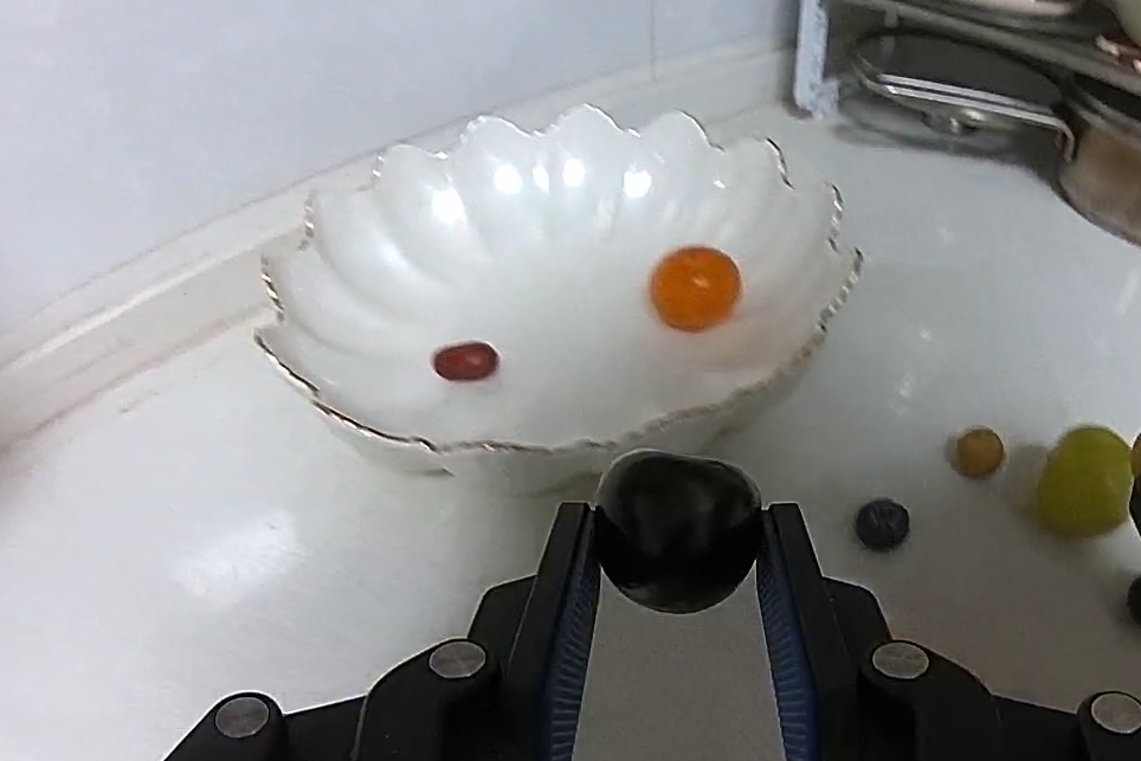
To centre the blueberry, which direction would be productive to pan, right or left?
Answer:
right
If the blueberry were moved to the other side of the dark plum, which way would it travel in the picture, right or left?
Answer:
left
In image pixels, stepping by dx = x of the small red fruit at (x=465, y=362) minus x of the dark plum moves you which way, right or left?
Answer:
left
